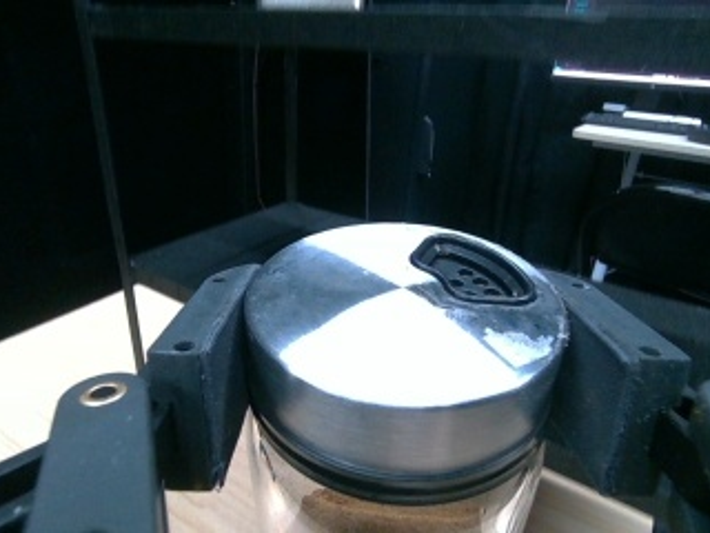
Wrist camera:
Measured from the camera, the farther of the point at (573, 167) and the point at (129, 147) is the point at (573, 167).
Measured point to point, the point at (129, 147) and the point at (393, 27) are 1.27 metres apart.
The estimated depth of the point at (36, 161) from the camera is 1.07 metres.
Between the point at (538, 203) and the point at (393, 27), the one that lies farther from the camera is the point at (538, 203).
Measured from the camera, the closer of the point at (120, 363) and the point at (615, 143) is the point at (120, 363).
